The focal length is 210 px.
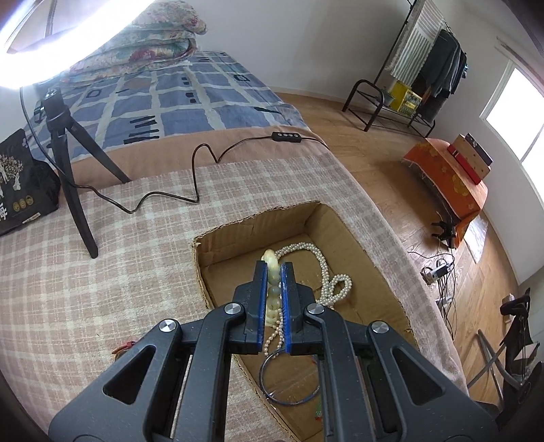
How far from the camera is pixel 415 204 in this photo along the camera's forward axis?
42.78 inches

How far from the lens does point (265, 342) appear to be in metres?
0.190

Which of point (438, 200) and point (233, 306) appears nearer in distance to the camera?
point (233, 306)

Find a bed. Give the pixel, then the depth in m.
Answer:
[170,88], 0.527 m

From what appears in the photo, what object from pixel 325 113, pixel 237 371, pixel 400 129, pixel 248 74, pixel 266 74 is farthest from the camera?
pixel 400 129

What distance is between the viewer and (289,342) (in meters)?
0.064

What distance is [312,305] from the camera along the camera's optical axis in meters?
0.078

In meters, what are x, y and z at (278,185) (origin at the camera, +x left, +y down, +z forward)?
(-0.011, -0.047, 0.341)

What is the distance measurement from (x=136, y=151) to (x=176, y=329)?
1.163 ft

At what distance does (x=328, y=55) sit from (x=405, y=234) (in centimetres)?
149.6

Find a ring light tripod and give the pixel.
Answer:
(68, 163)

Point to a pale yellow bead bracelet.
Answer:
(272,271)

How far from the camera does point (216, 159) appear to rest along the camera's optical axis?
0.341 m

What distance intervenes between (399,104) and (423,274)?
1.577 meters

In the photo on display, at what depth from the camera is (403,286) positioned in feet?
0.919

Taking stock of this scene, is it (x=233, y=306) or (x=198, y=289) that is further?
(x=198, y=289)

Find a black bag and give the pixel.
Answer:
(23, 183)

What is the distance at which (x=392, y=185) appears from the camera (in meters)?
1.118

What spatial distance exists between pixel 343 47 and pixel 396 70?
48.3cm

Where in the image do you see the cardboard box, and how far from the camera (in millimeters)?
(342, 234), 244 millimeters

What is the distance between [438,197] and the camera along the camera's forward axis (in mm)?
1185

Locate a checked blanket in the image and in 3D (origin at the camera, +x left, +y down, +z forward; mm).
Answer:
[102,258], at (210, 54, 192)

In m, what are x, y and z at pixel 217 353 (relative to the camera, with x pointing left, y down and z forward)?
(0.016, 0.041, 0.051)
